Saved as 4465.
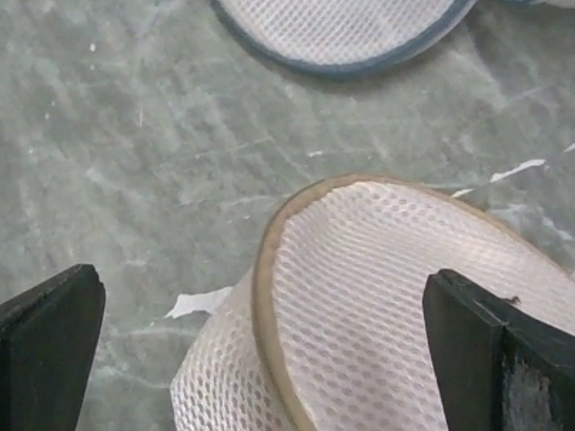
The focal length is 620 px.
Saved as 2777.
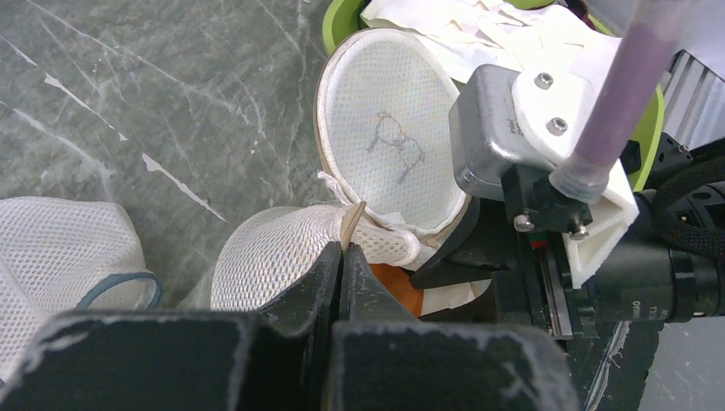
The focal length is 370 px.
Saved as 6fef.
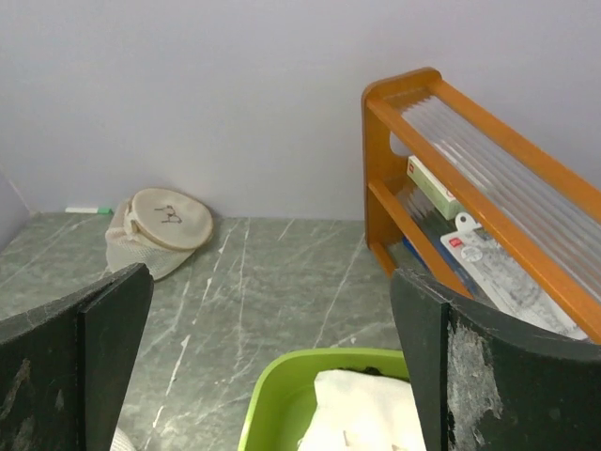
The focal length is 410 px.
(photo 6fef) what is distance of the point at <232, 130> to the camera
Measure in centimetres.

69.7 centimetres

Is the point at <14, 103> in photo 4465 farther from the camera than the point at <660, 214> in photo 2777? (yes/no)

Yes

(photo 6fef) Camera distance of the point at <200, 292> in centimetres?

70.3 centimetres

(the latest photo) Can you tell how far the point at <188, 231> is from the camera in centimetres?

74.3 centimetres

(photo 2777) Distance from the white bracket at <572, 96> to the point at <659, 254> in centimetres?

7.9 centimetres

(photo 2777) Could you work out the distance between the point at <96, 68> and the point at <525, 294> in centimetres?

41.7 centimetres

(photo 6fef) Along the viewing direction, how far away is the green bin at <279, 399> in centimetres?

52.0 centimetres

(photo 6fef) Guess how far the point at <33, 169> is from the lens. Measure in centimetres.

85.4 centimetres

